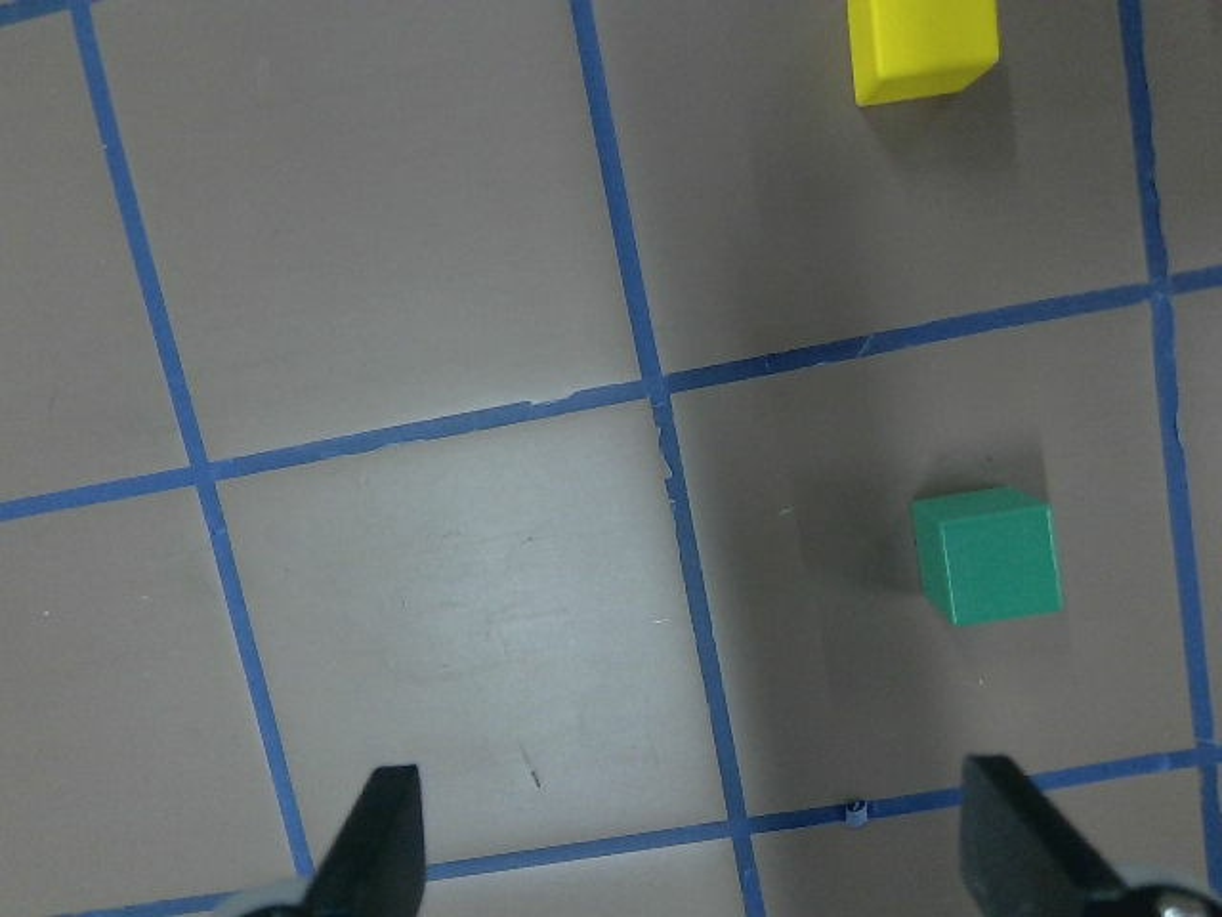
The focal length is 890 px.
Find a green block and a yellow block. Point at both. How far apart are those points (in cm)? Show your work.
Green block: at (986, 543), depth ≈ 39.0 cm
Yellow block: at (919, 48), depth ≈ 36.0 cm
Difference in the image plane ≈ 20.8 cm
Depth difference = 39.0 − 36.0 = 3.0 cm
Total distance = √(difference in the image plane² + depth difference²) = √(20.8² + 3.0²) = 21.0 cm
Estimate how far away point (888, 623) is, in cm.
44.8
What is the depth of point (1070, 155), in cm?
40.8
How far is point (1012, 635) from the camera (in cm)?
44.5
